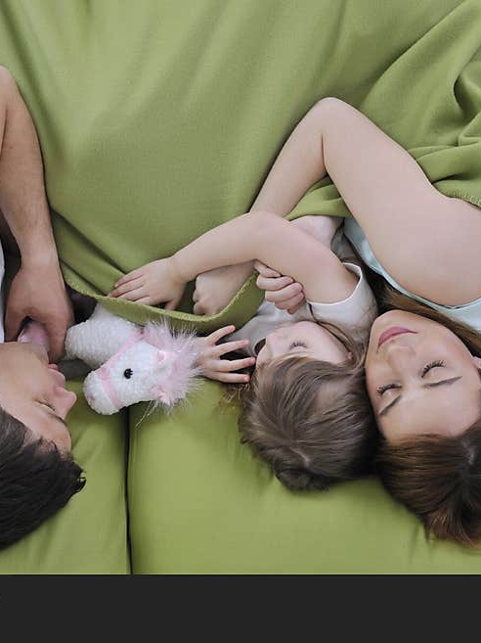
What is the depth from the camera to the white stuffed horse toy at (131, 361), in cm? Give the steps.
Opposite edges: (66, 358), (196, 358)
Physical span across the line of sight ~ 20.9 cm
Apparent span = 196 - 66 = 130 px
Focal length ~ 830 px
Depth = focal length * physical span / apparent span = 830 * 20.9 / 130 = 133.4 cm
